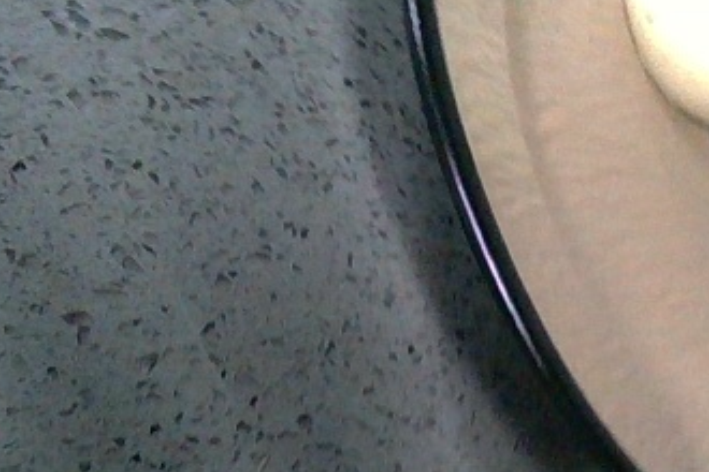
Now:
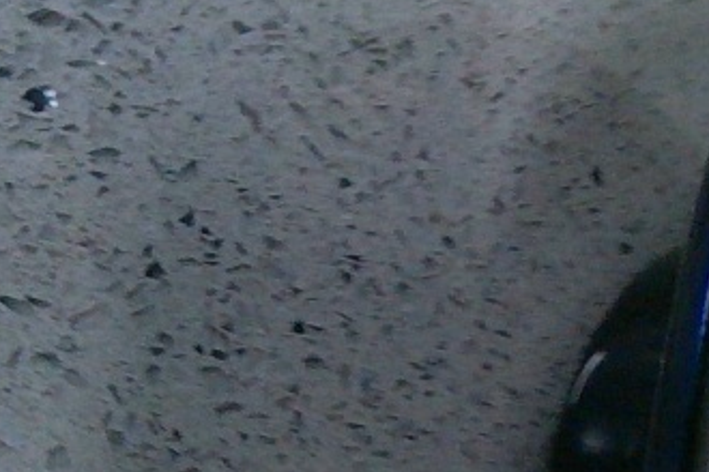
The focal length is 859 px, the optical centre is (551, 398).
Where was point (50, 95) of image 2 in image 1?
out of view
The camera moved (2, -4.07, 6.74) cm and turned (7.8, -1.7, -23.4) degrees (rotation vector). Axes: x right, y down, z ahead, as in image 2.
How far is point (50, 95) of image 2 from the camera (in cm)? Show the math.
Same point in image 1: out of view, so can't triangulate
Estimated depth ≈ 8.8 cm
